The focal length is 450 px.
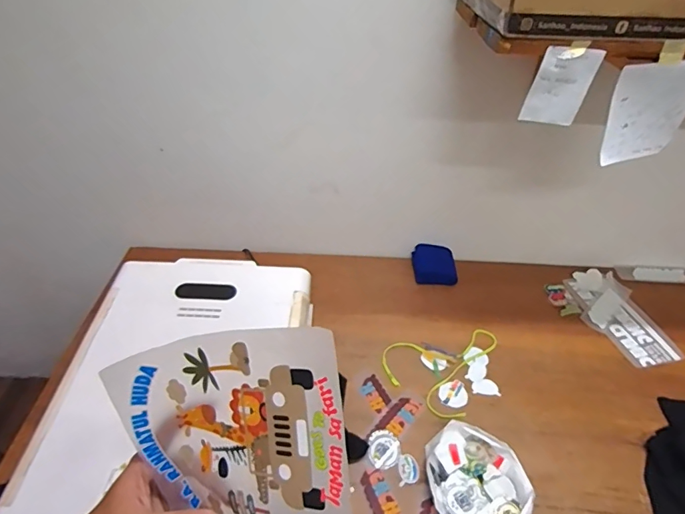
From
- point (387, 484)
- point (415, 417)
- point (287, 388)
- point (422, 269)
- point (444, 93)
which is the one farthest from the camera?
point (422, 269)

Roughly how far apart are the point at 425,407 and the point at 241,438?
2.127 ft

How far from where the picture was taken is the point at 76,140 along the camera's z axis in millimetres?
1184

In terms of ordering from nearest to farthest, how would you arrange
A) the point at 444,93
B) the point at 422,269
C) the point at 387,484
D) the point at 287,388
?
the point at 287,388
the point at 387,484
the point at 444,93
the point at 422,269

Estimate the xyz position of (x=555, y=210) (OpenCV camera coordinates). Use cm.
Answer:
(54.3, -12.0, 116.1)

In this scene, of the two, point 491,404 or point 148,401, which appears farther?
point 491,404

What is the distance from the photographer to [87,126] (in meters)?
1.140

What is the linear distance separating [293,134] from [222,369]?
85.8cm

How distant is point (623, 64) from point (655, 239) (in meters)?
0.792

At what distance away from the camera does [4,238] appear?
1.383 meters

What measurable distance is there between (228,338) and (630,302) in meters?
1.176

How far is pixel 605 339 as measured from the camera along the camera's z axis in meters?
1.086

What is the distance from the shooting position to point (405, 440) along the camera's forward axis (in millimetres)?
869

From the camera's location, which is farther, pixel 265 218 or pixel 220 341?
pixel 265 218

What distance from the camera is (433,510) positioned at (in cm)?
77.8

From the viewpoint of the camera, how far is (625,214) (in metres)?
1.166

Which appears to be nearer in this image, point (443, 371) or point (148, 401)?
point (148, 401)

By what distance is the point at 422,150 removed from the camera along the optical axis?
113.4 cm

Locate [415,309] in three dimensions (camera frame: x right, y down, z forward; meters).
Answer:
(0.182, 0.131, 1.125)

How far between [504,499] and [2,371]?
1.937 metres

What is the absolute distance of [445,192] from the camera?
1.178 meters

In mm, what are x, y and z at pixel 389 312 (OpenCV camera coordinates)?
(117, 139, 1118)

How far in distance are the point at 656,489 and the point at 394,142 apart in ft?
2.894
